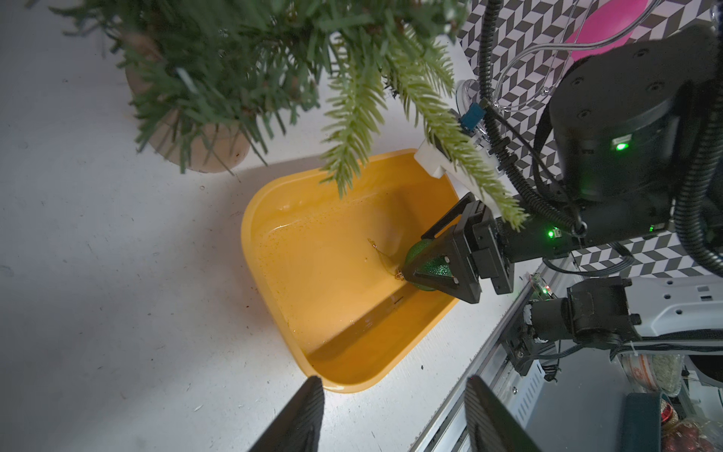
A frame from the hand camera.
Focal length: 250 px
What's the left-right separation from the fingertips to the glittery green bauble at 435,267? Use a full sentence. The side offset from the fingertips to the glittery green bauble at 435,267 works out to 0.059m to the right.
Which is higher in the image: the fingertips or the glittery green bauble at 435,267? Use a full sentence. In the image, the glittery green bauble at 435,267 appears higher than the fingertips.
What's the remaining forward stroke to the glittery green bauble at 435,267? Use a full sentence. Ignoring sideways offset, the glittery green bauble at 435,267 is ahead of the fingertips along the gripper's pointing direction by 0.148m.
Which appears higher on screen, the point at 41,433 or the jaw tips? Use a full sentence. In the picture, the jaw tips appear higher than the point at 41,433.
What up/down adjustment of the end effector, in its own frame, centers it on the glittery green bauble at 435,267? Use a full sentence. For the arm to point straight at the glittery green bauble at 435,267, its up/down shift in the gripper frame is 0.051m down.
